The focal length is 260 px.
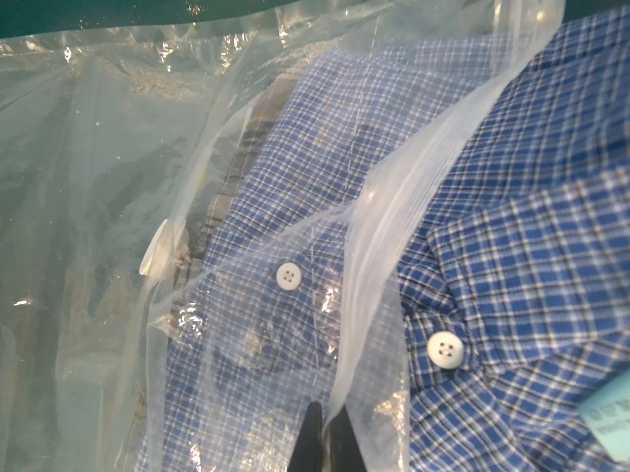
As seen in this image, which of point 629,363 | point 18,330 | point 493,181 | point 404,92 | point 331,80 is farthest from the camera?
point 18,330

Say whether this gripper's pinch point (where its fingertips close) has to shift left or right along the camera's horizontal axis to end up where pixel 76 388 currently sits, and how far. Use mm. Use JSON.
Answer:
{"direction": "left", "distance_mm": 176}

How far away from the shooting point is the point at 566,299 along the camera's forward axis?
2.95 inches

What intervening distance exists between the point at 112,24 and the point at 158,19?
1.64 inches

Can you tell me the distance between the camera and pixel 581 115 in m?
0.088

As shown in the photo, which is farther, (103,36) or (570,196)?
(103,36)

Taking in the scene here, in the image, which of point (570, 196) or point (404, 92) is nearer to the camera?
point (570, 196)

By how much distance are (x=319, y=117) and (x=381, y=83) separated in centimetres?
3.6

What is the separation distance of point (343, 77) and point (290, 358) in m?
0.149

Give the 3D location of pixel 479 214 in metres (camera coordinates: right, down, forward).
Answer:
(0.059, -0.007, 0.091)

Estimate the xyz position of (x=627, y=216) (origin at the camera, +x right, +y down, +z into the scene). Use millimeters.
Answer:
(87, -5, 69)

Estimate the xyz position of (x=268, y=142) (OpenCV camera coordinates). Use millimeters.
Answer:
(-27, -51, 156)

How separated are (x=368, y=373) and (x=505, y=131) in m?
0.107

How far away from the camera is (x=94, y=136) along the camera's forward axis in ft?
0.706

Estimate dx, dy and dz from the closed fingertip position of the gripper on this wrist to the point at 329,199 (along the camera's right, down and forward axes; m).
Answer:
(0.004, -0.069, 0.039)

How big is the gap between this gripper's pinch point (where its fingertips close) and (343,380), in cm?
1.6

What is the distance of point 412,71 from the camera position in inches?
5.24

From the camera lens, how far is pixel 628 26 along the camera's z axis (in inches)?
3.59

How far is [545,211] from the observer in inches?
3.17

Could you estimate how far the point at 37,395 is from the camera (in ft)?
0.639

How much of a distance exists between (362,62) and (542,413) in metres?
0.167

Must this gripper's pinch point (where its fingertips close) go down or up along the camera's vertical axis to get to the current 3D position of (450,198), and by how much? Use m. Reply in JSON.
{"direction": "up", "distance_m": 0.066}

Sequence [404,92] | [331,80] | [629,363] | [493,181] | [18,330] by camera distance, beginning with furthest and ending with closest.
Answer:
[18,330], [331,80], [404,92], [493,181], [629,363]

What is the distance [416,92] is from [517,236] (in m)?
0.083

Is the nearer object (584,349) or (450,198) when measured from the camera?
(584,349)

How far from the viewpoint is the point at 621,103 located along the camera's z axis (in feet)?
0.270

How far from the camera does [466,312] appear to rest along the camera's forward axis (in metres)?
0.092
